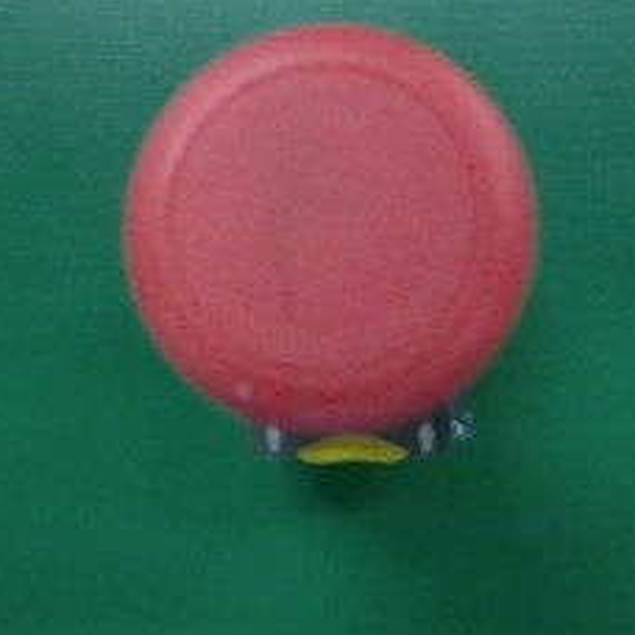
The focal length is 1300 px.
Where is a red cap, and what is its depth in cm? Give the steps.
Location: (332, 224)
Edge pixels: (126, 231), (536, 231)
Size in the image = 536 − 126 = 410 px
Real size ≈ 4.6 cm
Distance from the camera = focal length × real size ÷ size in the image = 1300 × 4.6 ÷ 410 = 14.6 cm
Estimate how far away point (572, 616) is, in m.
0.183
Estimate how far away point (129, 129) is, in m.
0.195
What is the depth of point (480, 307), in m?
0.141
